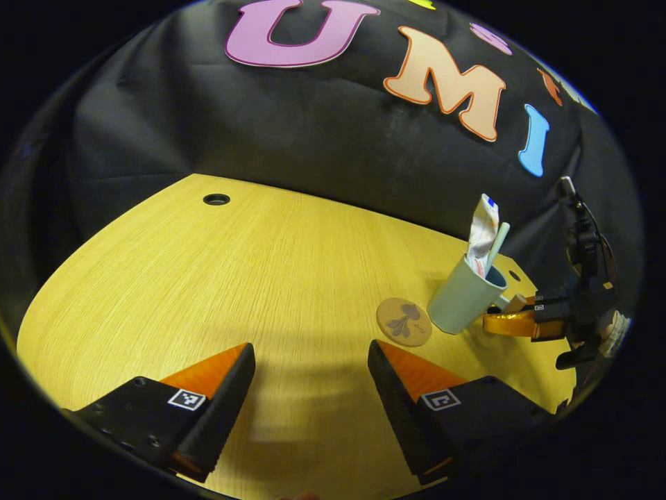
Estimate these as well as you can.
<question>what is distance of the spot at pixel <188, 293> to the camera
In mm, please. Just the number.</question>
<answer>200</answer>
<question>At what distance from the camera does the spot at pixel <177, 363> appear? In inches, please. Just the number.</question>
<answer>5.2</answer>
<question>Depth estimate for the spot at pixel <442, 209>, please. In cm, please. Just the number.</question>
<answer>55.5</answer>
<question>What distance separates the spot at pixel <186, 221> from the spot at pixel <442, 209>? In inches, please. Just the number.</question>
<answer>23.7</answer>
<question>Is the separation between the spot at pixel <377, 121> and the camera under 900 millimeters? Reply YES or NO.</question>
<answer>YES</answer>
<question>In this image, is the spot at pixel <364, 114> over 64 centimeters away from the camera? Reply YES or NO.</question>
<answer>NO</answer>
